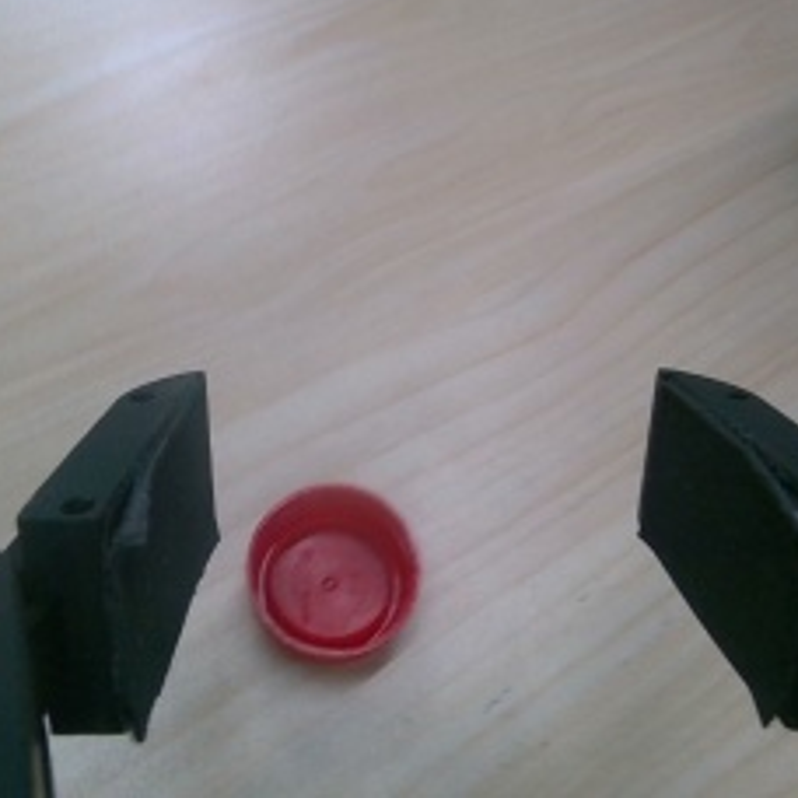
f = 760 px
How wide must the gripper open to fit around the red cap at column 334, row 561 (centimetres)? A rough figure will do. I'd put it at 3 centimetres.
